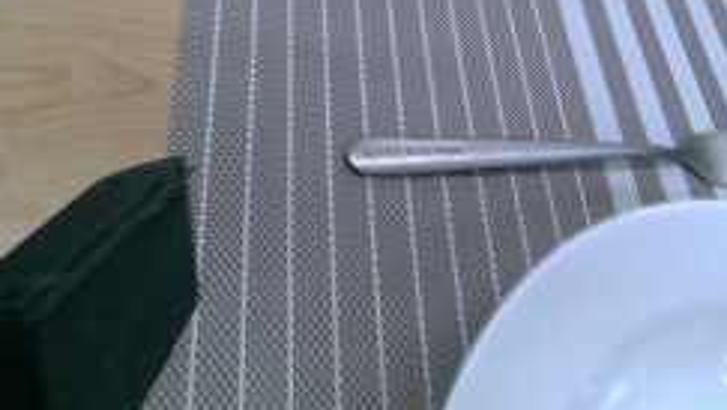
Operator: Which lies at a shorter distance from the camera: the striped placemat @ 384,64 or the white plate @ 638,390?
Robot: the white plate
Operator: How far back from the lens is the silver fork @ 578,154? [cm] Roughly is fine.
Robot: around 23 cm
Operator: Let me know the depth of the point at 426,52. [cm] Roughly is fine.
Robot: around 24 cm
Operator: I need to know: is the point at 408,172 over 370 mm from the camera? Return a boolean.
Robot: false
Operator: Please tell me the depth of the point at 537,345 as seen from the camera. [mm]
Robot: around 161 mm
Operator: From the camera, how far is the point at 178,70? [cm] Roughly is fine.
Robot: around 22 cm
